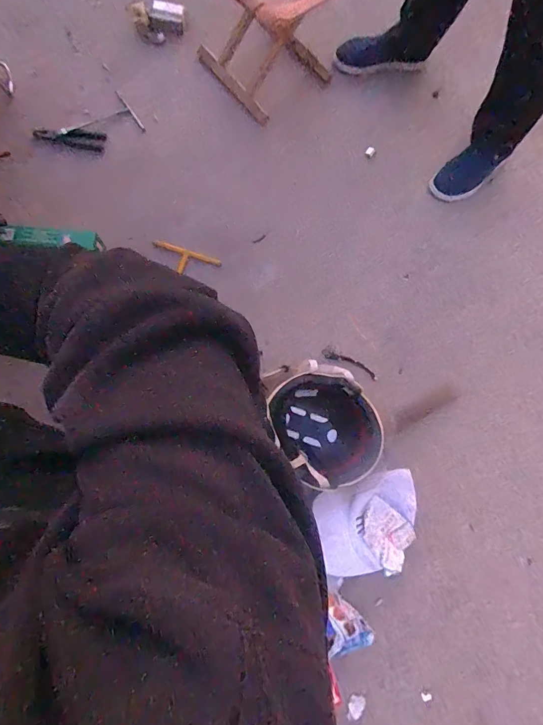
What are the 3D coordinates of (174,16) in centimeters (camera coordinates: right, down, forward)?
(-27.7, -99.7, 99.6)

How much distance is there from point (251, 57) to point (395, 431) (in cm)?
106.6

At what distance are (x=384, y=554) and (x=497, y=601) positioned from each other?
26.8cm

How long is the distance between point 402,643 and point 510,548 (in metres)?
0.306

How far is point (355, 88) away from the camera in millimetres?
1125

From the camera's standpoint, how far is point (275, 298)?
3.095ft

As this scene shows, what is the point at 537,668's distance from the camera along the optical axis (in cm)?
85.8

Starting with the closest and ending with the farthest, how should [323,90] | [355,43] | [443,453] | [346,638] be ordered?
[346,638] < [443,453] < [355,43] < [323,90]

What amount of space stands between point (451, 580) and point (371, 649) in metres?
0.219

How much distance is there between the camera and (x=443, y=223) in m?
1.017

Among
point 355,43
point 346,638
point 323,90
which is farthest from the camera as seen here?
point 323,90

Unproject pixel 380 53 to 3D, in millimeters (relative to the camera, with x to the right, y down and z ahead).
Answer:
(315, -902, 1049)

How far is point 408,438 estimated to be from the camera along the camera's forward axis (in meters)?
0.888

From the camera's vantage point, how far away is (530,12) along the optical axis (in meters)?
0.705

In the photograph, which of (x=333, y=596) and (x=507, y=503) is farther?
(x=507, y=503)

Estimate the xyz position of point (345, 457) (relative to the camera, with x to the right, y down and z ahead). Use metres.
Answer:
(0.158, 0.197, 0.858)

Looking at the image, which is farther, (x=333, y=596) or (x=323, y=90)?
(x=323, y=90)

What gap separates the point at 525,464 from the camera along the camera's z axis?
36.10 inches

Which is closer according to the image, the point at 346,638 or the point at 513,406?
the point at 346,638

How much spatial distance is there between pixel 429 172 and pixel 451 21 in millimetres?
401

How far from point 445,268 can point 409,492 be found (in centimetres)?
56.3

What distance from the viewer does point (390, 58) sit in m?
1.062

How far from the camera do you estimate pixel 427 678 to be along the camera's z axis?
2.781 ft
